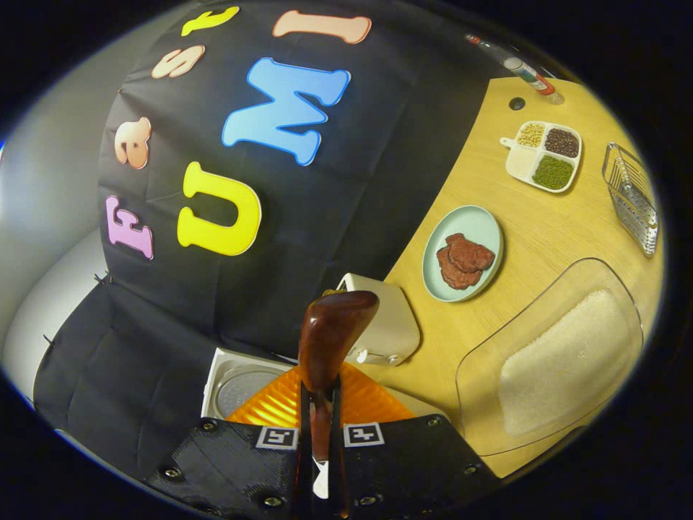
Q: How far from the camera would you say the spoon near <332, 339> is?
A: About 0.083 m.
Q: Can you tell how far point <134, 206> is from the camera?
A: About 0.609 m.
Q: What's the extra depth of point <266, 299> beyond point <387, 426>?
A: About 0.775 m.
Q: What is the distance between the camera and point <237, 97>?
A: About 0.442 m.
